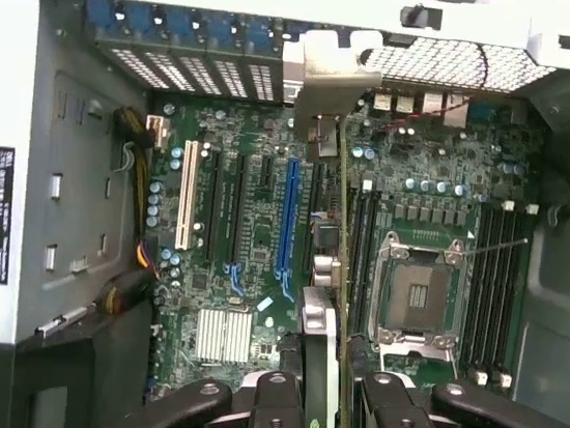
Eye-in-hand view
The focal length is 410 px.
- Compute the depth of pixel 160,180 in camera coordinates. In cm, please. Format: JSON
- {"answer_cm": 33.9}
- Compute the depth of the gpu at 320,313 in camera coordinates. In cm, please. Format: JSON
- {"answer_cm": 14.3}
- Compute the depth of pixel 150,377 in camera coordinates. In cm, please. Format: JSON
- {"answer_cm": 34.3}
